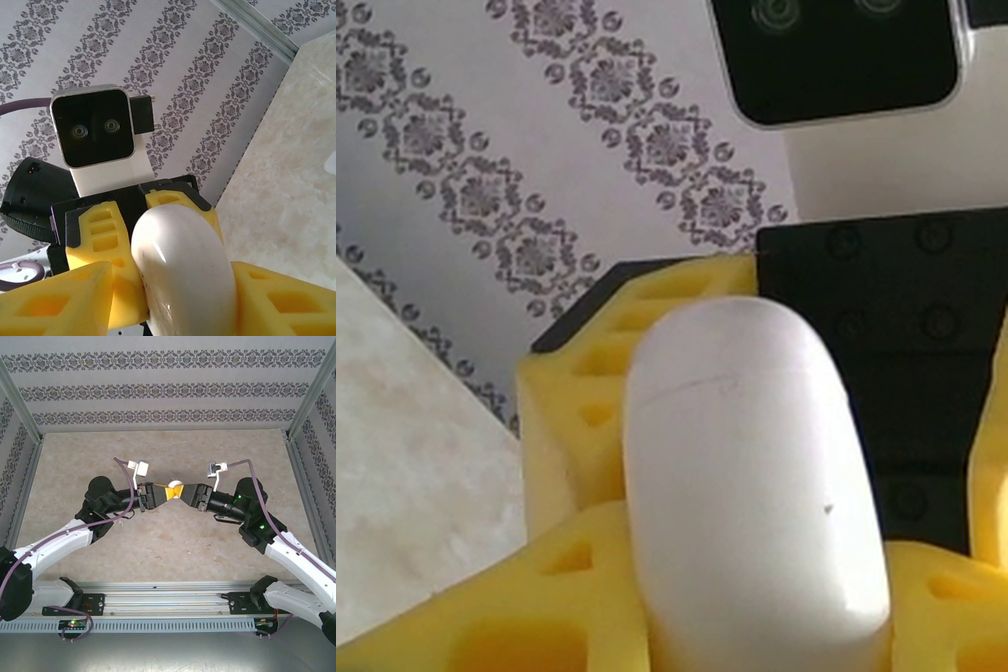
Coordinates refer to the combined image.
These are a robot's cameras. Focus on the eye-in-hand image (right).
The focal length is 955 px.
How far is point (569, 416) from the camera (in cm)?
11.2
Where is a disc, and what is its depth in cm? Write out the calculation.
Position in the image: (738, 518)
Edges: (636, 574), (879, 534)
Span in the image = √((879 − 636)² + (574 − 534)²) = 246 px
Actual span ≈ 1.9 cm
Distance from the camera = focal length × actual span / span in the image = 955 × 1.9 / 246 = 7.4 cm
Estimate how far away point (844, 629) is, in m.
0.071
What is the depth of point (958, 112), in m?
0.176
